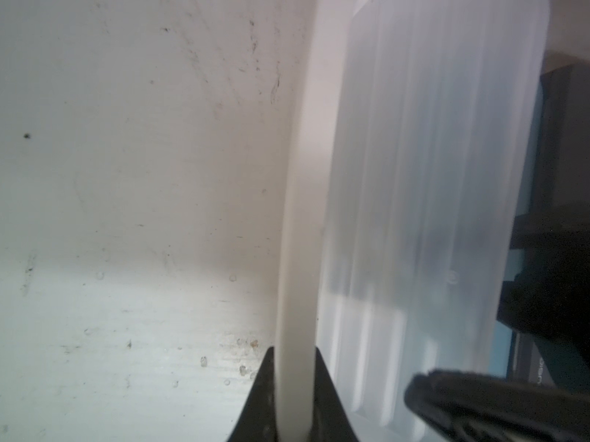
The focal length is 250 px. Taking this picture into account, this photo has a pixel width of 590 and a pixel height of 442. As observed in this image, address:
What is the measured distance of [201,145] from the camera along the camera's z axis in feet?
0.399

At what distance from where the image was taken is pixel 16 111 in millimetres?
104

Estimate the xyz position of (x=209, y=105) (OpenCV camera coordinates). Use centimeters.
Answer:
(-4.1, -5.3, 12.0)

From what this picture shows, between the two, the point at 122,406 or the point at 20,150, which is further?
the point at 122,406

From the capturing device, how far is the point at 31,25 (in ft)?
0.336

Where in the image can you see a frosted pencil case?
(425, 172)

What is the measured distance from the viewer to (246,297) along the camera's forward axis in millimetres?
134

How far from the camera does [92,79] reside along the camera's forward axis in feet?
0.357

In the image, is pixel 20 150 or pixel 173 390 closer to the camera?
pixel 20 150

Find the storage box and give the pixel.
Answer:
[299,183]

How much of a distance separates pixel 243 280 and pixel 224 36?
0.375ft

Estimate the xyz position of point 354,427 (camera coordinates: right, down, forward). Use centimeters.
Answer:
(3.6, 11.6, 14.9)

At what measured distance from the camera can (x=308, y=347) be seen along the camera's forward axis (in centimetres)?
6.8

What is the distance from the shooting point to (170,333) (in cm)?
12.8

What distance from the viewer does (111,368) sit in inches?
4.85

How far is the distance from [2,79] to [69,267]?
0.255ft

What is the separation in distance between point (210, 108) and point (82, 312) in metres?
0.109

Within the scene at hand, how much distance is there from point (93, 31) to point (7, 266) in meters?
0.103
